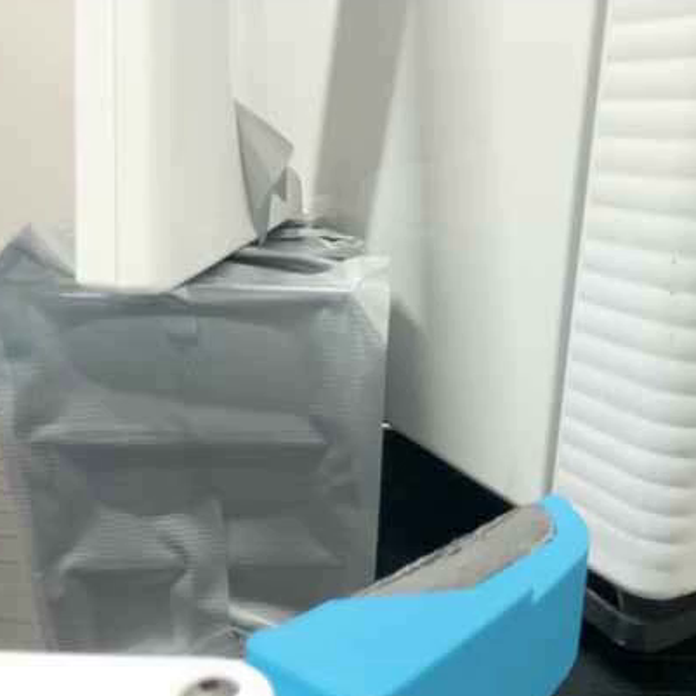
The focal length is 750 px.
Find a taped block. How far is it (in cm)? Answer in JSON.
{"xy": [207, 452], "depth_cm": 19.4}
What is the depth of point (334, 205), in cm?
29.2
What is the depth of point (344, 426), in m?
0.193
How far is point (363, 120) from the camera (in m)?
0.265
